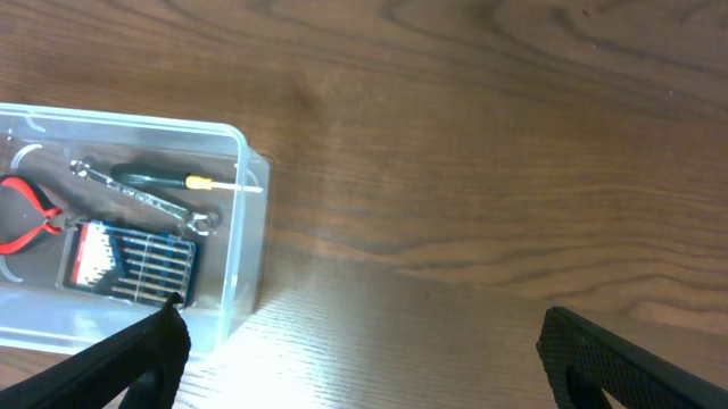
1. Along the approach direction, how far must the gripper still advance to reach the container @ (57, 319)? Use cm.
20.6 cm
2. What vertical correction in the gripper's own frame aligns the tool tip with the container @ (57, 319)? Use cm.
18.3 cm down
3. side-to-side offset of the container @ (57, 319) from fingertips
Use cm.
30.0 cm to the left
